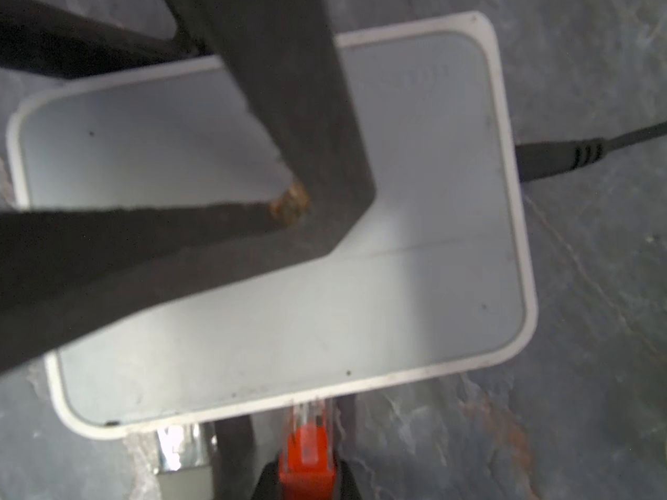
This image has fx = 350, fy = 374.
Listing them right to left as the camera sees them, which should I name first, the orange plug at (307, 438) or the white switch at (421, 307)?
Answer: the white switch
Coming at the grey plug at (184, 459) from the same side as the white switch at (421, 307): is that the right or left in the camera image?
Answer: right
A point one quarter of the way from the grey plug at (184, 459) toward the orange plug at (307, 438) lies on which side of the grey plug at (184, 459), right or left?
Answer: right
